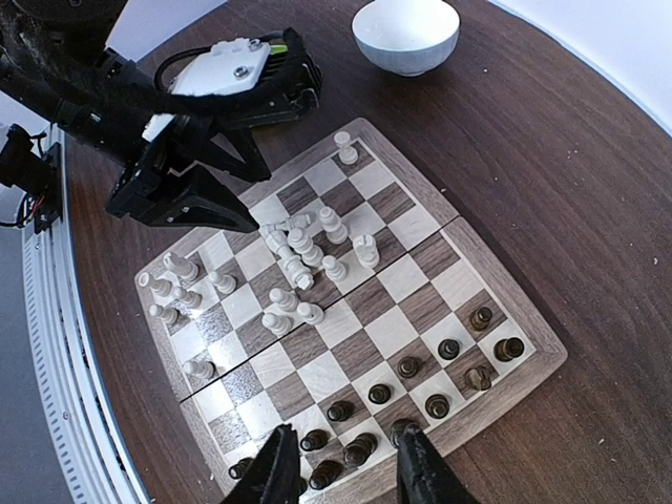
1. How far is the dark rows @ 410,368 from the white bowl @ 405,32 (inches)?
Best guess: 15 inches.
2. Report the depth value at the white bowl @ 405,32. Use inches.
15 inches from the camera.
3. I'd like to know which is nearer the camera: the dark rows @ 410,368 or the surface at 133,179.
It looks like the surface at 133,179 is nearer.
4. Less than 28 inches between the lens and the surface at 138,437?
Yes.
